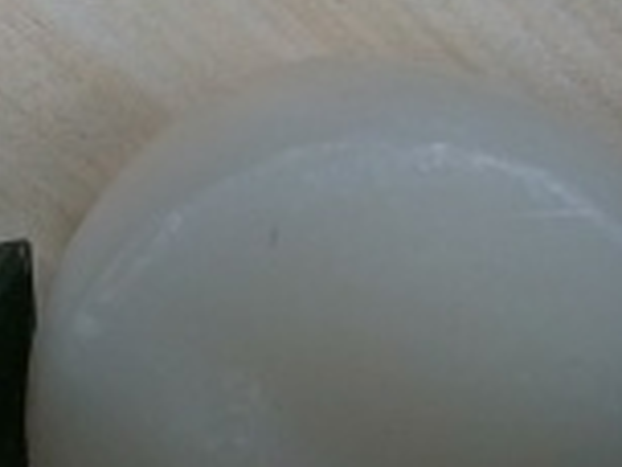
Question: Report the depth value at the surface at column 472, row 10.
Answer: 106 mm

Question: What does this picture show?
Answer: A blurry close-up of a pale, whitish-grey rounded object with a shiny rim on a light wood-like surface, with a dark piece at the left edge.

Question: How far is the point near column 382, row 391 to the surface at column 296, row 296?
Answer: 11 mm

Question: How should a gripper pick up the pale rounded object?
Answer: Grip it gently by its sides, since its surface looks smooth and could slip.

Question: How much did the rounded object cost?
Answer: Can't tell from the photo.

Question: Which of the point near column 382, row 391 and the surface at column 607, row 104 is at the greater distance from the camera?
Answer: the surface at column 607, row 104

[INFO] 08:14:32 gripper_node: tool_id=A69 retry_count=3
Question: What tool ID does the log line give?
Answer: A69

